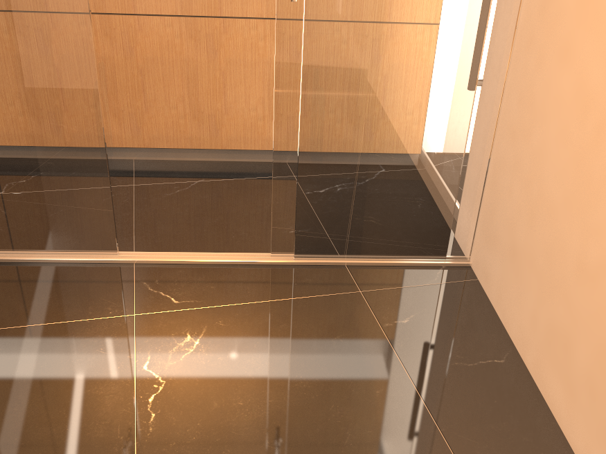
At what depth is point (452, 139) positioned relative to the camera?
2730 millimetres

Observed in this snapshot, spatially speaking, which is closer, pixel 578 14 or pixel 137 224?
pixel 578 14

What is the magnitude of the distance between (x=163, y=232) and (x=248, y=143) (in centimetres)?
105

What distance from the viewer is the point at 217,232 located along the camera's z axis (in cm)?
324

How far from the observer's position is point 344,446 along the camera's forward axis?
6.58ft

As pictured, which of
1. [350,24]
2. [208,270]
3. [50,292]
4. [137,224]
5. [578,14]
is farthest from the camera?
[137,224]

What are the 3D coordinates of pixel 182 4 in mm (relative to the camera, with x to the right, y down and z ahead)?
(-702, -1297, 3570)

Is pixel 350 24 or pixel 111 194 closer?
pixel 350 24

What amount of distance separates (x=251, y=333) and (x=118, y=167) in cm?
191

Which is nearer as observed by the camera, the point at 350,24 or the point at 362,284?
the point at 350,24

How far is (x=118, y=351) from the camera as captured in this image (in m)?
2.37

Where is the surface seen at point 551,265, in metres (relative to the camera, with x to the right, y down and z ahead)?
(0.89, 0.14, 2.20)

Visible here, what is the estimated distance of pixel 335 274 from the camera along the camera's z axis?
9.59 ft

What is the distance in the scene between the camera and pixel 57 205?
281cm

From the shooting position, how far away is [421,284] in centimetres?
288

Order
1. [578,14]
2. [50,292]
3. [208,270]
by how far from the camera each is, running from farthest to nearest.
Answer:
1. [208,270]
2. [50,292]
3. [578,14]

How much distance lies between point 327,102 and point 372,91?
7.6 inches

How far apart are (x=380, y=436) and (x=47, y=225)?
1.81 m

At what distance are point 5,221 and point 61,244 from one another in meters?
0.27

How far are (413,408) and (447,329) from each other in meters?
0.51

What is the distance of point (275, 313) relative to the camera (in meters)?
2.63

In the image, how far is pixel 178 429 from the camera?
6.68ft

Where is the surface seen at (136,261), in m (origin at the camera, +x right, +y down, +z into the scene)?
(-0.79, 0.16, 2.92)
